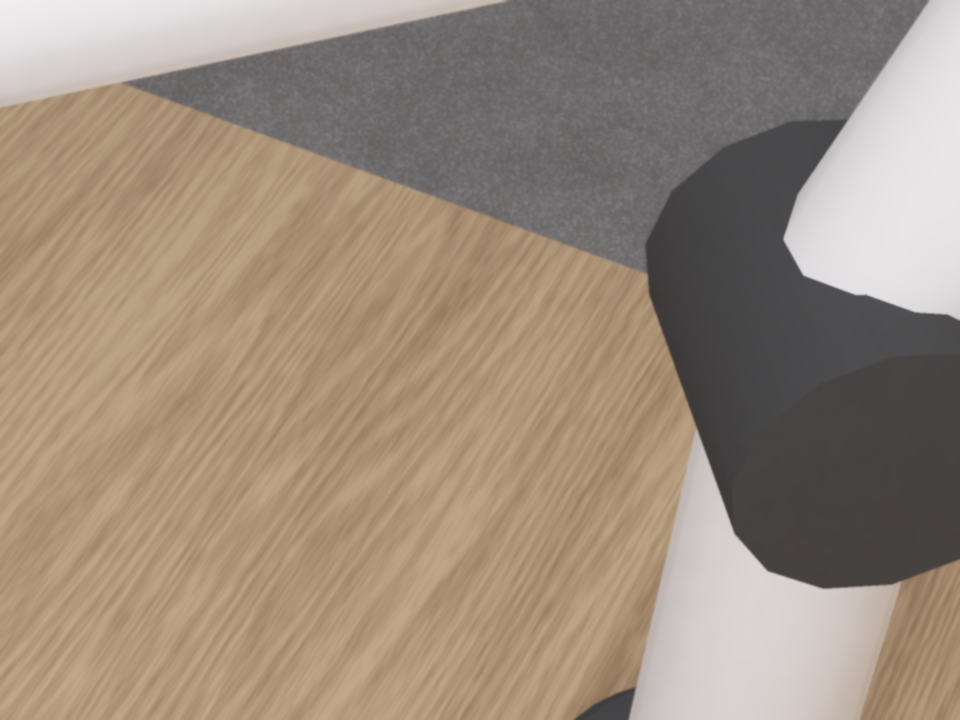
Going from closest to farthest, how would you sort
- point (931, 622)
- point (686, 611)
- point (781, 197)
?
point (781, 197) < point (686, 611) < point (931, 622)

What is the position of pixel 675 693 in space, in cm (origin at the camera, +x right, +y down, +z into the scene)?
(4.6, 7.9, 72.2)

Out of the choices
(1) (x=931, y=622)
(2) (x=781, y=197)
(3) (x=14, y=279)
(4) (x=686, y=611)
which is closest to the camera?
(2) (x=781, y=197)

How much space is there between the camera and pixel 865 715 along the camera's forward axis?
2.795 feet

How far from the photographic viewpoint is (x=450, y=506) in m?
0.893

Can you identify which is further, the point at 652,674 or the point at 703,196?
the point at 652,674

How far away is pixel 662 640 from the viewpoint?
72.2cm

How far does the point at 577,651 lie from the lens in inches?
33.73

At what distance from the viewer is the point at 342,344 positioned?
0.939 m

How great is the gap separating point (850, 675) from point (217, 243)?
327 millimetres

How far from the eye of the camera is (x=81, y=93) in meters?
1.015

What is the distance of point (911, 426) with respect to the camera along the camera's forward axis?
2.077 ft

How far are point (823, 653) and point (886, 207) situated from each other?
4.88 inches

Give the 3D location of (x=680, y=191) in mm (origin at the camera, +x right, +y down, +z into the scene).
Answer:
(45, -38, 677)

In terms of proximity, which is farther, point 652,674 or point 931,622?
point 931,622

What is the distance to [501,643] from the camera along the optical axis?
85.6 centimetres

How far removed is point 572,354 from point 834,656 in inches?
10.38

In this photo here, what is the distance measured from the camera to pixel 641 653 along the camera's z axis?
859 mm

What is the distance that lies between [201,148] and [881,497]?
1.341 feet

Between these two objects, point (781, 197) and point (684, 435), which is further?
point (684, 435)

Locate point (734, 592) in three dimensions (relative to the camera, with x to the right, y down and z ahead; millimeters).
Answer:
(58, 53, 690)
